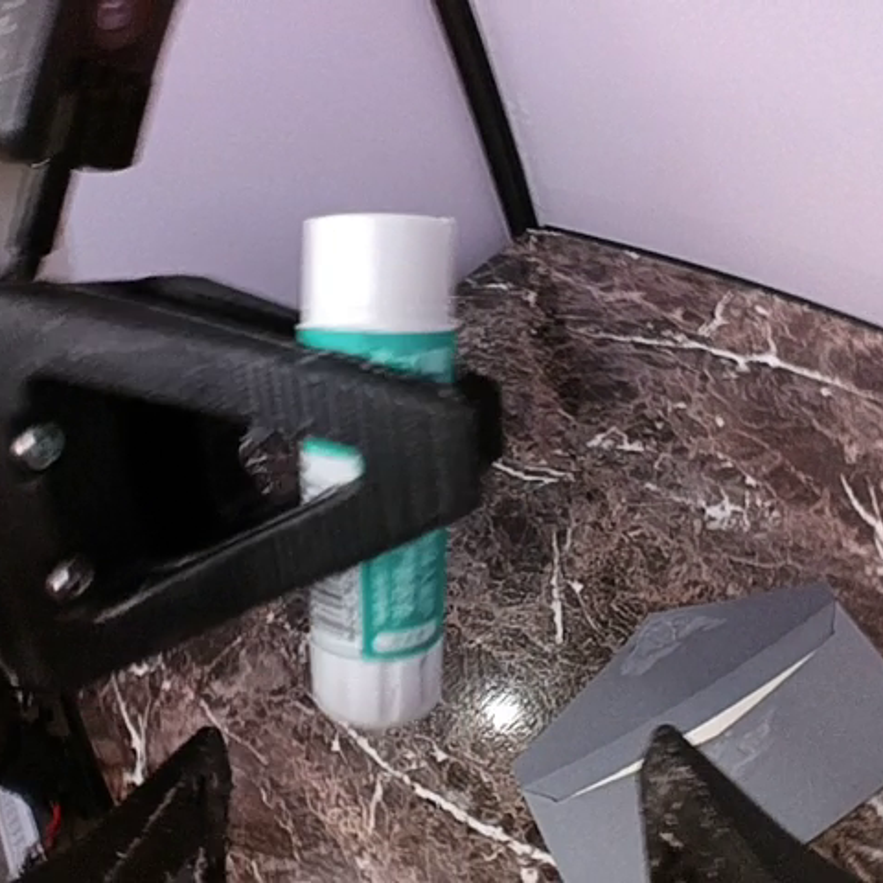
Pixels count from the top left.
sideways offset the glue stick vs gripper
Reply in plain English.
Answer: 0.3 in to the left to line up with the glue stick.
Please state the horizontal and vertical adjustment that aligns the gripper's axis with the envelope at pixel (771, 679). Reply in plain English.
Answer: To line the gripper up with the envelope at pixel (771, 679) in its own frame, it should move 7.6 in to the right and 6.6 in down.
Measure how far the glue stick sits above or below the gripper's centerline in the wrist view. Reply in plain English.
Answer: Roughly 2.8 in up.
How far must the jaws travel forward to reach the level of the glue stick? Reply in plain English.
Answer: 0.9 in from the fingertips.
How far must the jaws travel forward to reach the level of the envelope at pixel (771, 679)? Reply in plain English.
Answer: About 6.3 in.
